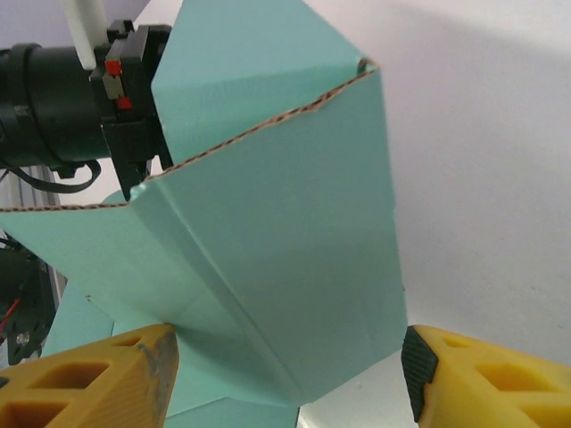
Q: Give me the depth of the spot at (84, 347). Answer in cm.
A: 7.7 cm
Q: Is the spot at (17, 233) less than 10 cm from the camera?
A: Yep
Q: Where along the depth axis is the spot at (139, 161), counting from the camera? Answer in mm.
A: 166 mm
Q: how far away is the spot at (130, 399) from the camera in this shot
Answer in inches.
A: 2.8 in
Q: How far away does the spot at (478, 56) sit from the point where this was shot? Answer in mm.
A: 207 mm
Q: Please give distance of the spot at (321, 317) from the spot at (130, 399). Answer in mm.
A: 49 mm
